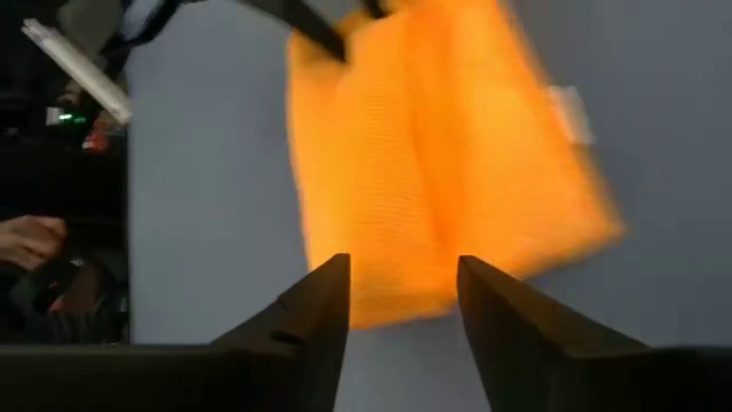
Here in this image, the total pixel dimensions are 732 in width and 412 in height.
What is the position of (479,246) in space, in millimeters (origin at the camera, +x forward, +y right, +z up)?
(133, 40, -14)

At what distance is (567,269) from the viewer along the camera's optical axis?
129mm

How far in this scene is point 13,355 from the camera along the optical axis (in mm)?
34

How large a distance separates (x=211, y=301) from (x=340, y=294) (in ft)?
0.77

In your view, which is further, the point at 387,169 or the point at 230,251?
the point at 230,251

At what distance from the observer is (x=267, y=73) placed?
29.5cm

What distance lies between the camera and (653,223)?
0.377 ft

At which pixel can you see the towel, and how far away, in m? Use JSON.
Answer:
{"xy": [423, 172], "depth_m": 0.162}

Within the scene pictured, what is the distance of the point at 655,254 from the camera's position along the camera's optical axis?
113 mm

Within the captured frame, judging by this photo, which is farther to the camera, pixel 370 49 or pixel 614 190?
pixel 370 49

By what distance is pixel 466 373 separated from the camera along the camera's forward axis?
14.7 centimetres

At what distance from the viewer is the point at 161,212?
385 mm

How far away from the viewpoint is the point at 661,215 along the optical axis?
114 mm

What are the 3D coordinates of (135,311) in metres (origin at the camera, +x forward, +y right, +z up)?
(0.381, -0.241, -0.108)

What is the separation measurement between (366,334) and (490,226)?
0.09 metres

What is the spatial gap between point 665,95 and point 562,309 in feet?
0.31

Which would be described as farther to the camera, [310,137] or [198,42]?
[198,42]

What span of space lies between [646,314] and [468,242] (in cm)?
5.8
